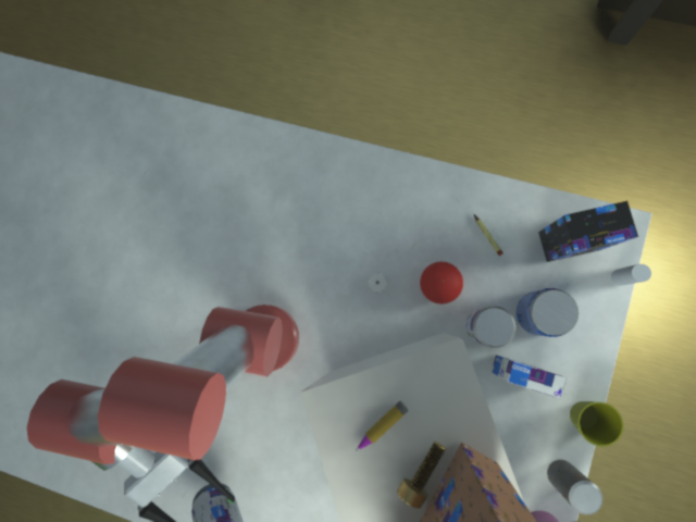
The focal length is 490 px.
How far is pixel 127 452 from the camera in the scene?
744 millimetres

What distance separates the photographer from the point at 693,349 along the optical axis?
5.395 ft

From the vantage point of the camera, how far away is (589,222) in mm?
819

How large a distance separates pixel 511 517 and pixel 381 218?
672 millimetres

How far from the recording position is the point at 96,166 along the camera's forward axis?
1.115m

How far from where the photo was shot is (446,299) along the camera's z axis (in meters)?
0.931

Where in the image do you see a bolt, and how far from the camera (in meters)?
(421, 477), 0.653 meters

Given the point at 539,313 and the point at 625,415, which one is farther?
the point at 625,415

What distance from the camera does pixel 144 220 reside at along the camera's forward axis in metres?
1.086

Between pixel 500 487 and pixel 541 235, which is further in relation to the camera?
pixel 541 235

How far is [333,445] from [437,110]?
1456 mm

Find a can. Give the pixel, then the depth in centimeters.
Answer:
(574, 487), 80.3 centimeters

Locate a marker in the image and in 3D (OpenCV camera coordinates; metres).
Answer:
[383, 424], at (0.049, 0.225, 0.675)

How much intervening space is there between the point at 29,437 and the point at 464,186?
0.866 meters

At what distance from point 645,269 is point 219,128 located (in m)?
0.898

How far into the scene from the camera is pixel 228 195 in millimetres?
1071

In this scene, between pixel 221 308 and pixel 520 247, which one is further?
pixel 520 247

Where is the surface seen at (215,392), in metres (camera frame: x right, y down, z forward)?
(-0.165, 0.164, 0.614)

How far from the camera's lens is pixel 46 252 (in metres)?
1.103

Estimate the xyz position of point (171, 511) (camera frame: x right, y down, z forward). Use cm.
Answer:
(-36.1, 51.2, 100.3)
